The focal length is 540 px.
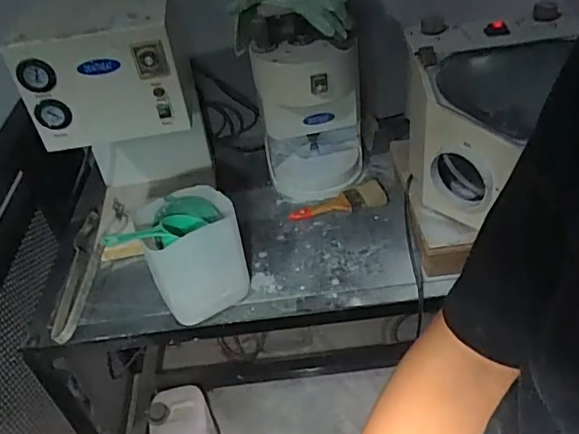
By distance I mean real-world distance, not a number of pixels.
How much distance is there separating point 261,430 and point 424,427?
1.16 m

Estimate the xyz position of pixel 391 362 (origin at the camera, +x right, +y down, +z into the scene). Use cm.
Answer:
(27.6, 39.2, 147.0)

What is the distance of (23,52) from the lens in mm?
772

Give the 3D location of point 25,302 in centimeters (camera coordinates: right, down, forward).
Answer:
(-62.6, 20.3, 130.1)

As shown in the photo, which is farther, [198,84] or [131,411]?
[131,411]

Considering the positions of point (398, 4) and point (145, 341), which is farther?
point (398, 4)

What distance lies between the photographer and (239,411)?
1480 millimetres

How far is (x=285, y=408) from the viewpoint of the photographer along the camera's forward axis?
1.51 m

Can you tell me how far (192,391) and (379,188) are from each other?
723mm

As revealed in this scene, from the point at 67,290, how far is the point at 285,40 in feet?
2.01

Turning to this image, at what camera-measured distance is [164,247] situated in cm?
83.0

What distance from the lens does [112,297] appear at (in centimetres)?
97.6

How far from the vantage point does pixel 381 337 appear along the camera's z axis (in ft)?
5.53

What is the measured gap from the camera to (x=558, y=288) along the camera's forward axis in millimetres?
374

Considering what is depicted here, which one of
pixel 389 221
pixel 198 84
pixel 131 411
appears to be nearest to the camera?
pixel 389 221

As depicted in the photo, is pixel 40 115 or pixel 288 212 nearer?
pixel 40 115

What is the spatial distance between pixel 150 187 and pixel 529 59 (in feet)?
2.56

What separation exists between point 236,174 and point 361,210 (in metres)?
0.36

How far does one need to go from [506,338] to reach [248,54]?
79.9 centimetres

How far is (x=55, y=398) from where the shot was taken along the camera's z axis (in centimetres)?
108.5

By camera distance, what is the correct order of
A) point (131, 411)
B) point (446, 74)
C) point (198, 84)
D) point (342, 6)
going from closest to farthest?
1. point (446, 74)
2. point (342, 6)
3. point (198, 84)
4. point (131, 411)

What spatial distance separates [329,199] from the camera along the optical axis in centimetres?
111.1

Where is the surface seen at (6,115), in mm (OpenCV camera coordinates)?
(-553, -199, 1055)
